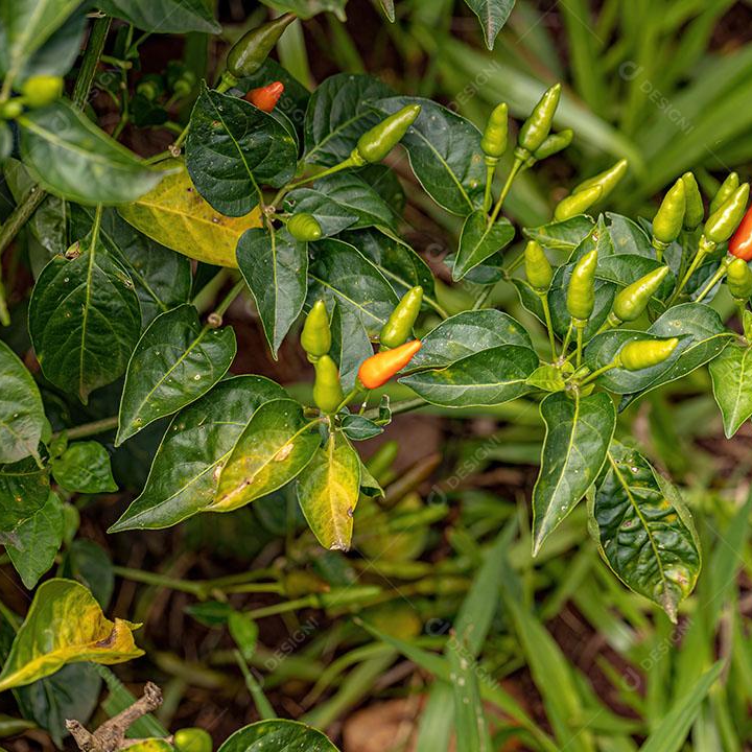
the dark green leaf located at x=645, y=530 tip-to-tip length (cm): 5.2
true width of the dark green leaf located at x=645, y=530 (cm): 2.6
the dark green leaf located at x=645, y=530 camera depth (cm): 43.4
